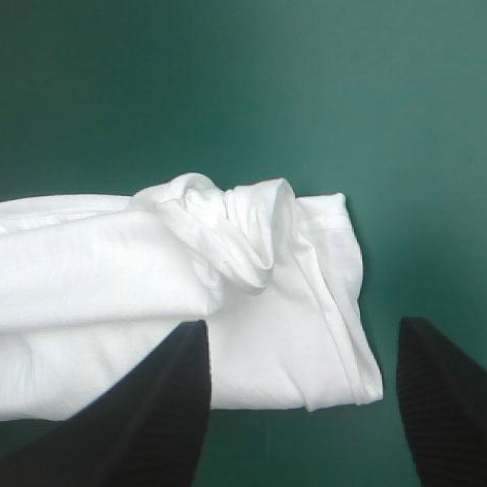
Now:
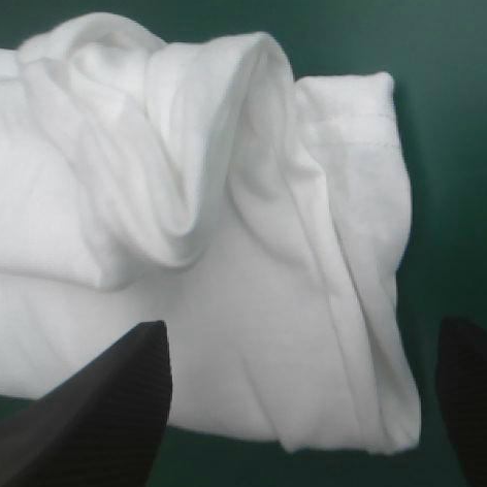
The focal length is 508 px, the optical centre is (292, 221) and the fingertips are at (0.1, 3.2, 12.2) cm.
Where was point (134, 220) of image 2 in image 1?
[238, 268]
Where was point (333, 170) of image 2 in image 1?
[318, 245]
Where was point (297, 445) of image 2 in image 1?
[315, 404]
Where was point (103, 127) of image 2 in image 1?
[211, 228]
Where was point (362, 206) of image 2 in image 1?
[336, 262]
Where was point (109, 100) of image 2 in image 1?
[210, 216]
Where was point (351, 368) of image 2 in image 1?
[341, 351]
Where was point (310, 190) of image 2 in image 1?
[306, 256]
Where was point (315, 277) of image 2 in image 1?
[314, 304]
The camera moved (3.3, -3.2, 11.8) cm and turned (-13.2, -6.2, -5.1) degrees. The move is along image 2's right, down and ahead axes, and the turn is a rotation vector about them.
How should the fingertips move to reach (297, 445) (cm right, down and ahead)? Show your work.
Match in image 1: (315, 404)
Lens distortion: small
Without the rotation = (315, 404) rotated by (13.2, 6.2, 5.1) degrees = (357, 285)
Shift in y = 285 - 445 = -160 px
Pixels from centre = 285 - 221 = 64 px
Depth = (focal length × move down - pixels from centre × move ahead) / shift = (508 × (-3.2) - 64 × 11.8) / (-160) = (-1625.6 - 755.2) / (-160) = -2380.8 / (-160) = 14.9 cm
Right of the camera = (x - centre x) × depth / focal length = (297 - 292) × 14.9 / 508 = 0.1 cm
Down from the camera = (y - centre y) × depth / focal length = (445 - 221) × 14.9 / 508 = 6.6 cm
Offset = (right, down, depth) - fingertips = (0.1, 6.6, 14.9) - (0.1, 3.2, 12.2) = (0.0, 3.4, 2.7) cm
Between the fingers? no
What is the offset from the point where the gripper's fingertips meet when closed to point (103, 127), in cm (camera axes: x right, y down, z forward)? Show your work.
Match in image 1: (211, 228)
Lens distortion: small
Without the rotation = (211, 228) rotated by (13.2, 6.2, 5.1) degrees = (270, 105)
Shift in x = 270 - 103 = 167 px
Pixels from centre = 270 - 292 = -22 px
Depth = (focal length × move right - pixels from centre × move ahead) / shift = (508 × 3.3 - (-22) × 11.8) / 167 = (1676.4 - (-259.6)) / 167 = 1936 / 167 = 11.6 cm
Right of the camera = (x - centre x) × depth / focal length = (103 - 292) × 11.6 / 508 = -4.3 cm
Down from the camera = (y - centre y) × depth / focal length = (127 - 221) × 11.6 / 508 = -2.1 cm
Offset = (right, down, depth) - fingertips = (-4.3, -2.1, 11.6) - (0.1, 3.2, 12.2) = (-4.4, -5.3, -0.6) cm
Between the fingers? no
